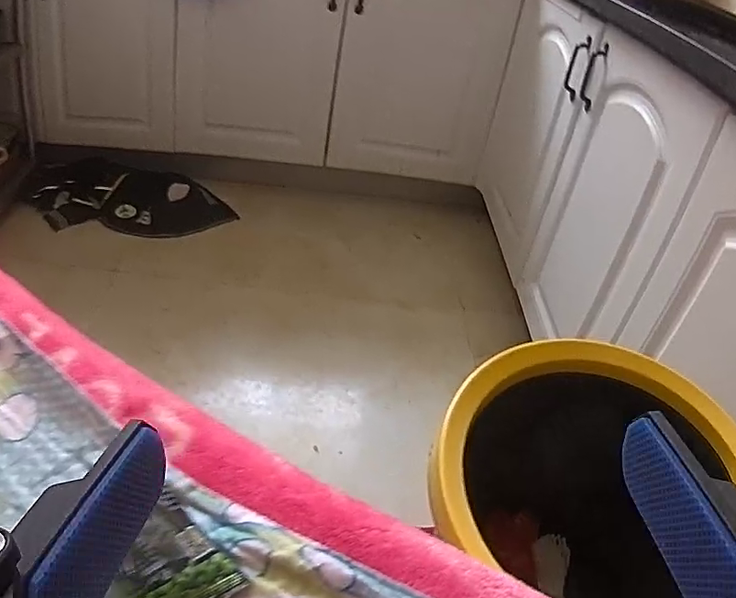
1. What's the depth of the surface at (101, 532) in this frame?
A: 39.2 cm
B: 8.2 cm
C: 18.0 cm
D: 85.7 cm
B
2. How far is the surface at (185, 505) from the surface at (537, 324)?
A: 90.6 cm
B: 46.9 cm
A
3. Give the depth of the surface at (665, 88) relative to the camera.
A: 64.2 cm
B: 125.8 cm
A
